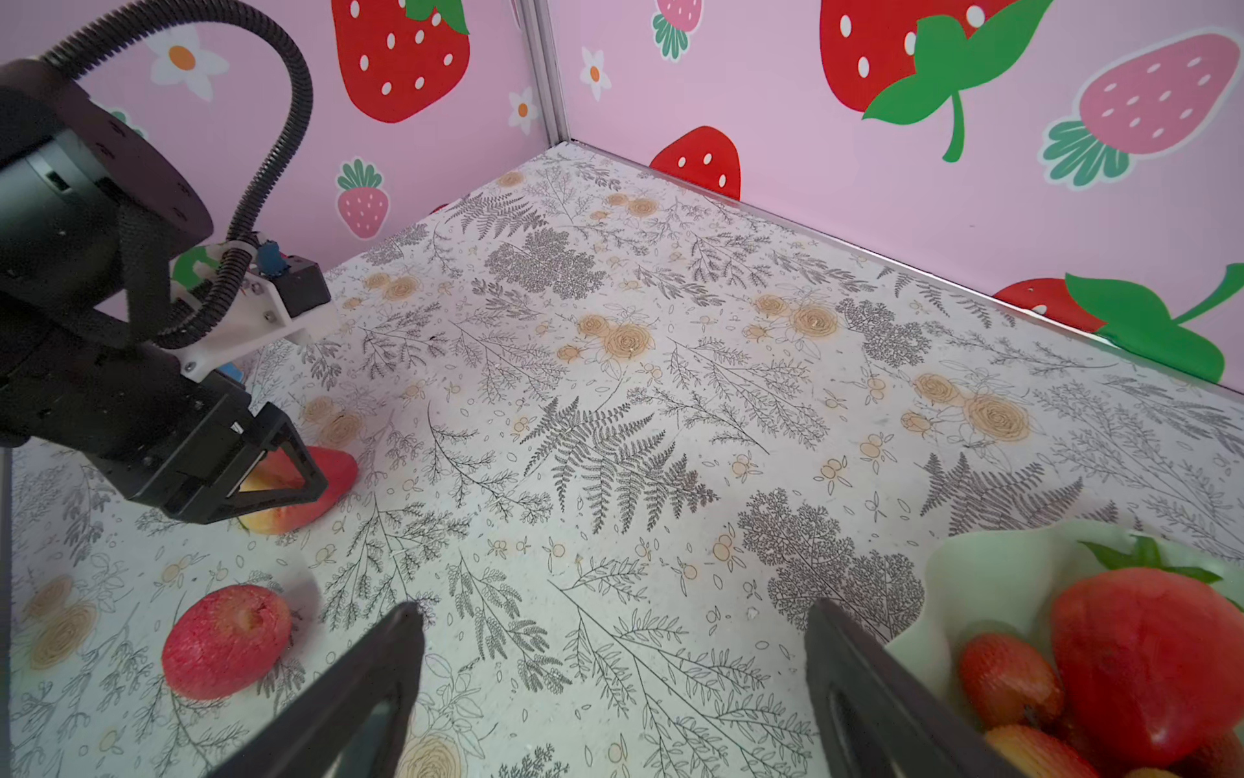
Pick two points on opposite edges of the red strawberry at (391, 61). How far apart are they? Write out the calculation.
Real size ≈ 16.2 cm
Edge pixels: (339, 61), (468, 61)
Size in pixels = 468 - 339 = 129 px
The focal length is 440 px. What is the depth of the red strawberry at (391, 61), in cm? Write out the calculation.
Depth = focal length · real size / size in pixels = 440 · 16.2 / 129 = 55.3 cm
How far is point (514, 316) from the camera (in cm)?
45.3
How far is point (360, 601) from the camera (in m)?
0.292
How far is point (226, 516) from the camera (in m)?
0.222
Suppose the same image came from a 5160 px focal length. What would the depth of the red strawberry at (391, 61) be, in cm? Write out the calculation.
Depth = focal length · real size / size in pixels = 5160 · 16.2 / 129 = 648.0 cm
